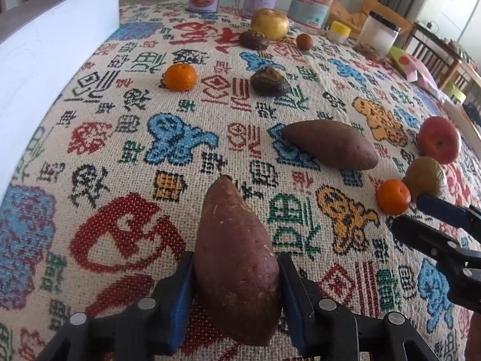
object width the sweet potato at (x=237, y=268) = 0.037m
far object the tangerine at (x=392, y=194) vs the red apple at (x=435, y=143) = the red apple
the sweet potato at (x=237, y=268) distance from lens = 0.096m
